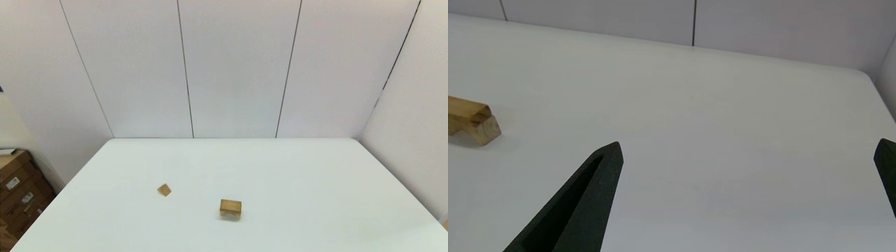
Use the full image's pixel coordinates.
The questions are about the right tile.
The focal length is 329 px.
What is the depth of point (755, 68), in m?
0.619
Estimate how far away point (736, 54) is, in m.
0.657
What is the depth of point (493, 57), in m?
0.551
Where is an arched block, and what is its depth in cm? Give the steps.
Pixel: (462, 118)
Edge pixels: (459, 131), (468, 100)
Apparent size = √((468 - 459)² + (131 - 100)²) = 32 px
Actual size ≈ 3.7 cm
Distance = focal length × actual size / apparent size = 329 × 3.7 / 32 = 38.0 cm
